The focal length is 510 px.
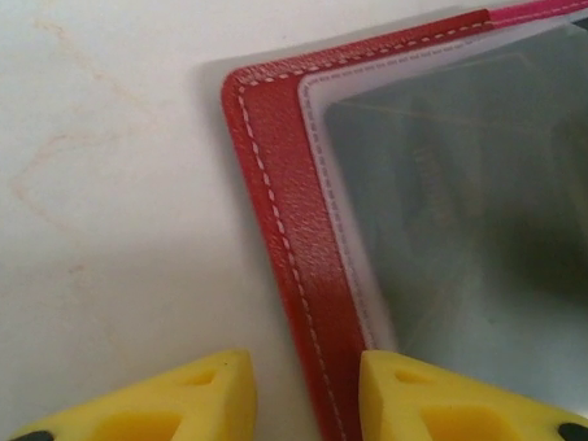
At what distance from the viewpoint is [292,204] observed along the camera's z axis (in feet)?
0.30

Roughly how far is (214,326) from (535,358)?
0.198 ft

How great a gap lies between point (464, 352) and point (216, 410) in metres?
0.05

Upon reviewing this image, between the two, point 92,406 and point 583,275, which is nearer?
point 92,406

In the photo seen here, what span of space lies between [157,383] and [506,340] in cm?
6.3

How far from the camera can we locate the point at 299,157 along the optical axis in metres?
0.09

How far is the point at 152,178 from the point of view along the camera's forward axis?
9.2 centimetres

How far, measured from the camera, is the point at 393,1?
0.10 m

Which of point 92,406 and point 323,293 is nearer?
point 92,406

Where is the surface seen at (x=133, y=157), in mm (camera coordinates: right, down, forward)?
(-29, -11, 91)

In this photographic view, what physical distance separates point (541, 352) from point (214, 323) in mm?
62

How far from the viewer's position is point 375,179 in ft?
0.31

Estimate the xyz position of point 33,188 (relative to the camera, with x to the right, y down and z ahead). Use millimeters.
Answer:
(-45, -6, 87)

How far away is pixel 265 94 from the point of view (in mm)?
90

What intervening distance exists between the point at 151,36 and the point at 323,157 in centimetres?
3.9

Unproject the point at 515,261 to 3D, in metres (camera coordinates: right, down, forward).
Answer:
(0.042, 0.008, 0.097)

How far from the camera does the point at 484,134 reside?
3.79 inches

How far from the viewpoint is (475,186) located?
0.10 m

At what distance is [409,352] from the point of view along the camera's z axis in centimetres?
9.5

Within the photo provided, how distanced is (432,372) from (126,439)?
0.05 meters
